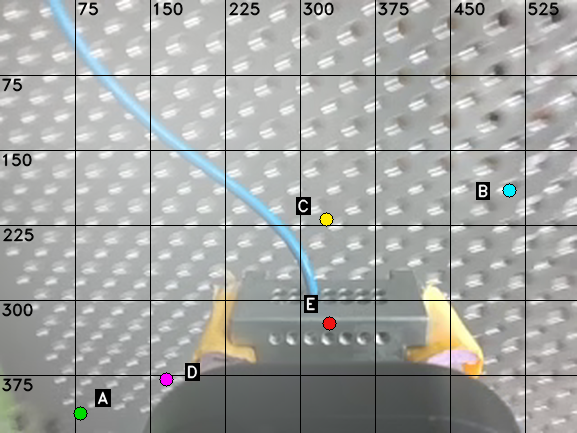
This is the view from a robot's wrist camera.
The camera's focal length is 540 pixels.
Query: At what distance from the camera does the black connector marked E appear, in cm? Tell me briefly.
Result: I'd estimate 11.1 centimeters.
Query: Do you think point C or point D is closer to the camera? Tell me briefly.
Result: Point C is closer.
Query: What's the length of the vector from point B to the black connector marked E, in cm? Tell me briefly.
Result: Roughly 16.8 centimeters.
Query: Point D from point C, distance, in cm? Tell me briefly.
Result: Best guess: 16.6 centimeters.
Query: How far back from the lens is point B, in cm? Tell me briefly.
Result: About 24.6 centimeters from the camera.
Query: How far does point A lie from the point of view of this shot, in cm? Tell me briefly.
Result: 39.5 centimeters from the camera.
